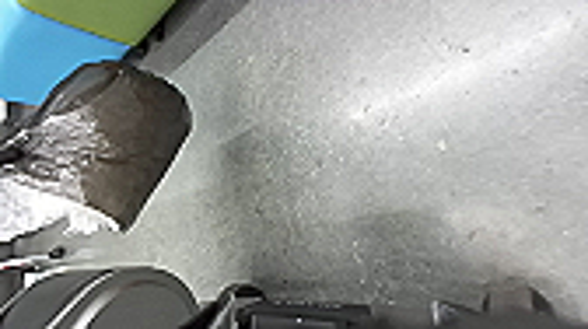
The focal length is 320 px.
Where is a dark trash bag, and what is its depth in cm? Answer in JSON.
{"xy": [92, 148], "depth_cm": 56.1}
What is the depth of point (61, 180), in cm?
54.8
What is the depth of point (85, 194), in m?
0.558
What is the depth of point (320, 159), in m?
0.746
